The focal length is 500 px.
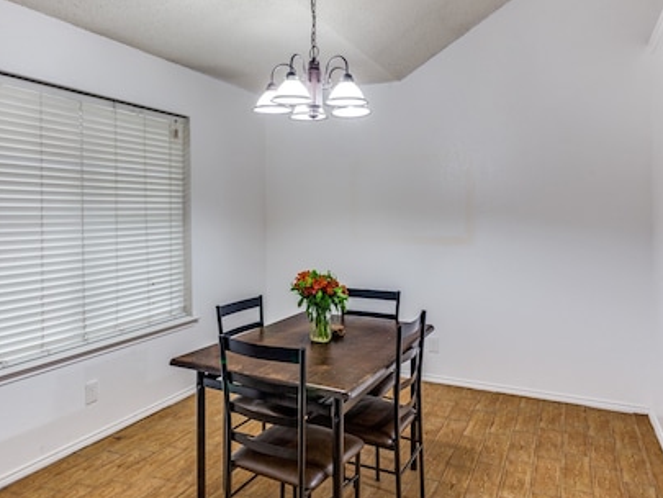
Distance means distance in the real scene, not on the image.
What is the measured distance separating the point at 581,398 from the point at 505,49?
2.64m

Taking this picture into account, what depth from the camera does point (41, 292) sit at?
2.76 metres

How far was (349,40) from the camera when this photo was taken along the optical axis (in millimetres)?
3287

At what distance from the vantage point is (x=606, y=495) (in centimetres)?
263

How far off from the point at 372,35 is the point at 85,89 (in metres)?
1.87

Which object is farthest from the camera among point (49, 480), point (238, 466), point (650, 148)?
point (650, 148)

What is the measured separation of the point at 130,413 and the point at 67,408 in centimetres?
50

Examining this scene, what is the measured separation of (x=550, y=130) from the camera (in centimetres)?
369

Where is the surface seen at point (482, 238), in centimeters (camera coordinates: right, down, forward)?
(117, -9, 395)

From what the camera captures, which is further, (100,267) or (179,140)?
(179,140)

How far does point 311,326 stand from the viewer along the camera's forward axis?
8.87 feet

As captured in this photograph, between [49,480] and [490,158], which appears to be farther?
[490,158]

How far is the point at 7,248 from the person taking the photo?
257cm

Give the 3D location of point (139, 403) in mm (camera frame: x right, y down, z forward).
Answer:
(-1303, 1038, 3393)

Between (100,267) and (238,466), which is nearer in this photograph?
(238,466)

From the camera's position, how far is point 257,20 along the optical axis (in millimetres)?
3016

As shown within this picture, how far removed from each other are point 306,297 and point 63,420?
5.44 ft

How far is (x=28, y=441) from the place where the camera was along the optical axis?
268cm

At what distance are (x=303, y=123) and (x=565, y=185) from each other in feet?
7.30

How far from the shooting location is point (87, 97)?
2.94m

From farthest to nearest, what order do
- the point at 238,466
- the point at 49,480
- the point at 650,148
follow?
the point at 650,148 → the point at 49,480 → the point at 238,466

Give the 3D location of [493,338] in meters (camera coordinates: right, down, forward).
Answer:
(1.25, 0.68, 3.99)

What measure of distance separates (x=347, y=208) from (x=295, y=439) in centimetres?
260
